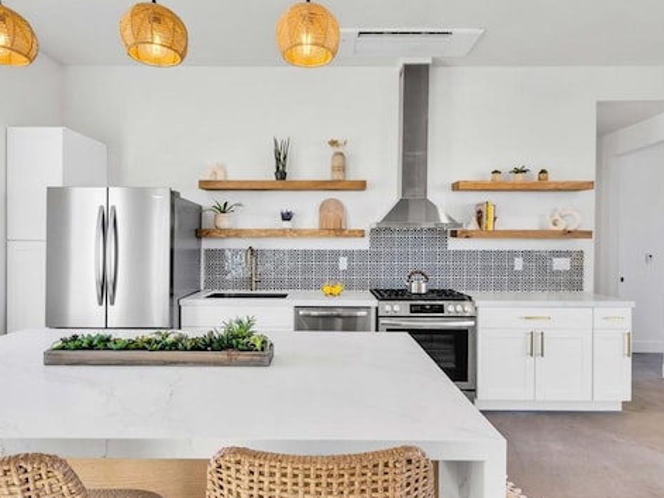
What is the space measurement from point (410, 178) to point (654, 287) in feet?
12.7

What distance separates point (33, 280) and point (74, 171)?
0.90 metres

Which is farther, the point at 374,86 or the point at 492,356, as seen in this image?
the point at 374,86

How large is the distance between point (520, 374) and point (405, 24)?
2775mm

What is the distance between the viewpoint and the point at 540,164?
4.36 metres

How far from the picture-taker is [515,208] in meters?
4.37

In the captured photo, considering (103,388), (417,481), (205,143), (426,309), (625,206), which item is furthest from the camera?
(625,206)

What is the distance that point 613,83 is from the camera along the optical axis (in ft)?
14.3

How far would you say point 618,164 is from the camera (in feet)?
19.2

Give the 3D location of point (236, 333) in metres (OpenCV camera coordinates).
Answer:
(-0.36, 0.32, 1.77)

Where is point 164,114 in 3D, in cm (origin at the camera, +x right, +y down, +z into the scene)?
(-154, -123, 435)

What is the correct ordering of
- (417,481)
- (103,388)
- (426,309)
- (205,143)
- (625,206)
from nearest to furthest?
(417,481) → (103,388) → (426,309) → (205,143) → (625,206)

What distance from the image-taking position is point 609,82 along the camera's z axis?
14.3 ft

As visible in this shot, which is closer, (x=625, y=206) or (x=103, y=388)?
(x=103, y=388)

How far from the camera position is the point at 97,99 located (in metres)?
4.32

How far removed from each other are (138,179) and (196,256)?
2.98 feet

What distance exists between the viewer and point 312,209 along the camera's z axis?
4381 millimetres

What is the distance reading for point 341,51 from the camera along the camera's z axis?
389cm

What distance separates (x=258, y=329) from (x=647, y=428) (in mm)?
2929

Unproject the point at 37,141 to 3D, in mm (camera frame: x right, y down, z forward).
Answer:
(-2250, -817, 3584)

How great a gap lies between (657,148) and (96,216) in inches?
238

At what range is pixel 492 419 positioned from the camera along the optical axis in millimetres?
3625

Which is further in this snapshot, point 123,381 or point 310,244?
point 310,244
